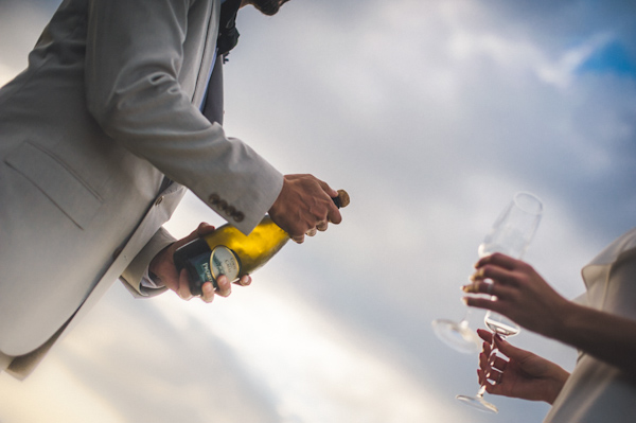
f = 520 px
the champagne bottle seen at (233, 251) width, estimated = 0.09 m
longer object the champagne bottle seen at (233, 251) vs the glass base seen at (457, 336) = the champagne bottle
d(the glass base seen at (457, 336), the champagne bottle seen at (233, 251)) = 0.50 m
